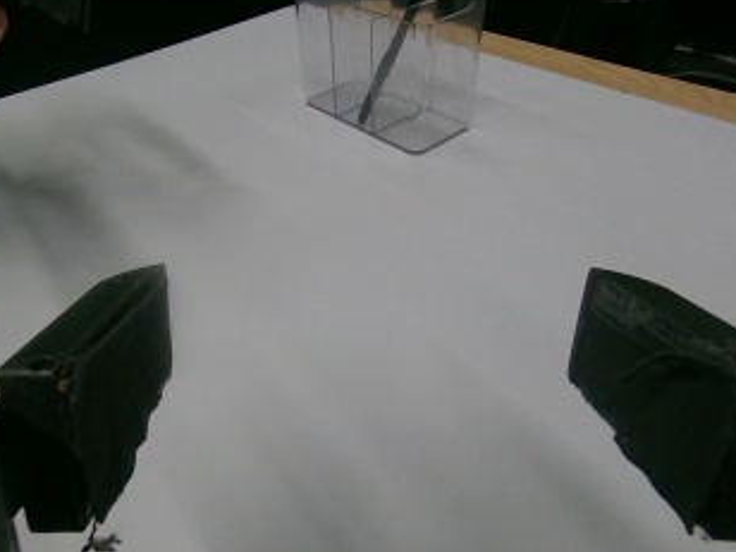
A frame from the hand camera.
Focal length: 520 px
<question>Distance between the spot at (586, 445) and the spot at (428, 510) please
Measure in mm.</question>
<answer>About 65 millimetres</answer>
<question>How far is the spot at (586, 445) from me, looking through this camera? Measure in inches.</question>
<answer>About 7.9 inches</answer>
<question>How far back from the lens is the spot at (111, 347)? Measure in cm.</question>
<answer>About 6.8 centimetres</answer>
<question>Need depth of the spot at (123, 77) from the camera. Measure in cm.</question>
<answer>About 47.8 centimetres</answer>
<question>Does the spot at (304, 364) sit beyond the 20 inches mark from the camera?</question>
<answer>No</answer>
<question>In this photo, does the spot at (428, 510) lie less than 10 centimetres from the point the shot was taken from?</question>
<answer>No</answer>
